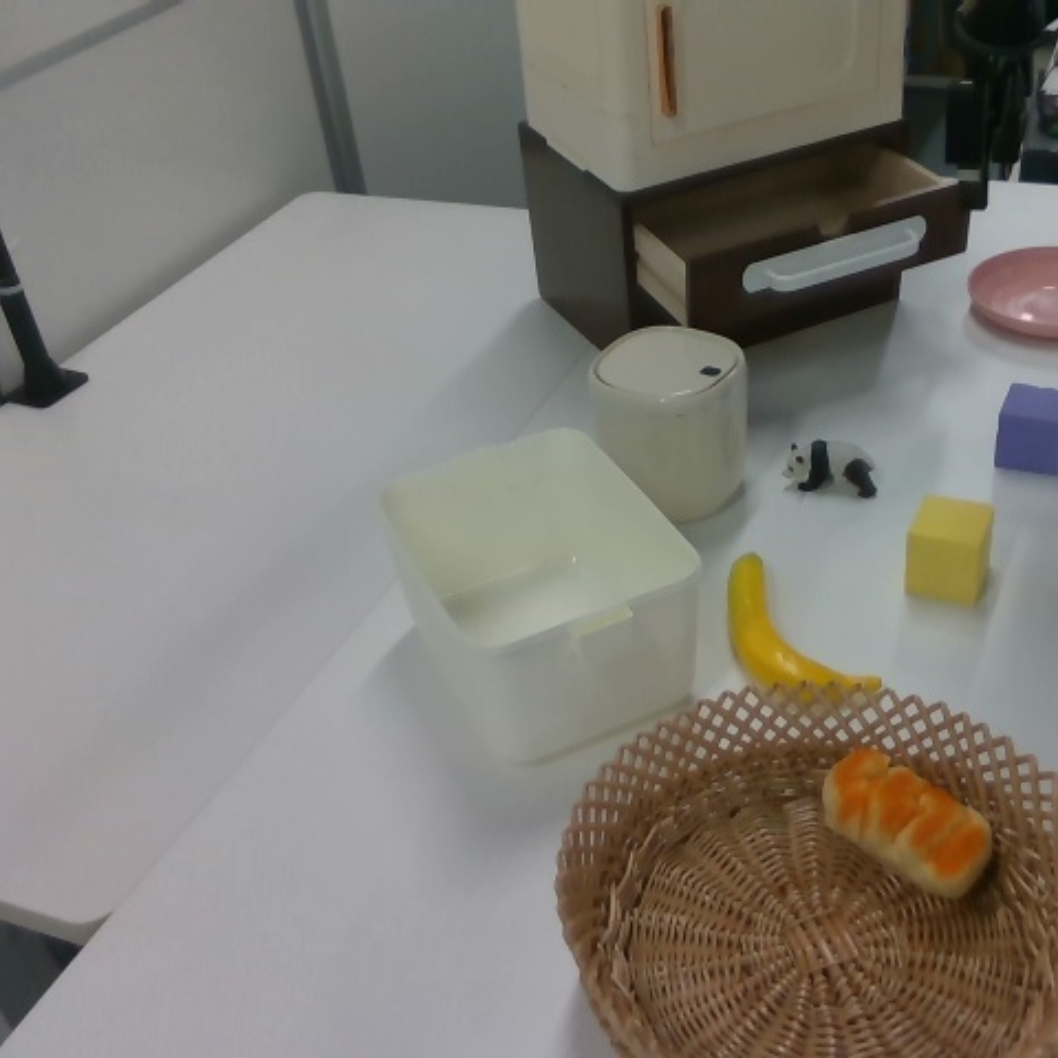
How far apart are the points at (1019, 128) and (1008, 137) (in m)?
0.012
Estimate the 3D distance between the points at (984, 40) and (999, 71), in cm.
3.3
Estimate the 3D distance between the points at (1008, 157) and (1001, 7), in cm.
16.3
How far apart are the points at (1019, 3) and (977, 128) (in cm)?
8.8
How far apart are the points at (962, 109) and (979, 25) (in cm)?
5.9
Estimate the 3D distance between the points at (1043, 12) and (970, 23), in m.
0.055
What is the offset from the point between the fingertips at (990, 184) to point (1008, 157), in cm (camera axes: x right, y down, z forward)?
2.1, -2.8, 2.6
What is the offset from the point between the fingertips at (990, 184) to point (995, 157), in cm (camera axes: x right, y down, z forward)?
1.1, -3.0, 3.1
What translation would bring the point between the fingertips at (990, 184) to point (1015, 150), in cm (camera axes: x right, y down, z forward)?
2.5, -3.2, 2.0
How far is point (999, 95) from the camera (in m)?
0.994
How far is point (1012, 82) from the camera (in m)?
0.995
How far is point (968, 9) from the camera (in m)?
0.957
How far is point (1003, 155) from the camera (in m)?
1.092
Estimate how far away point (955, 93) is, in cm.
96.5
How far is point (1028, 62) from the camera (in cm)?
105.5
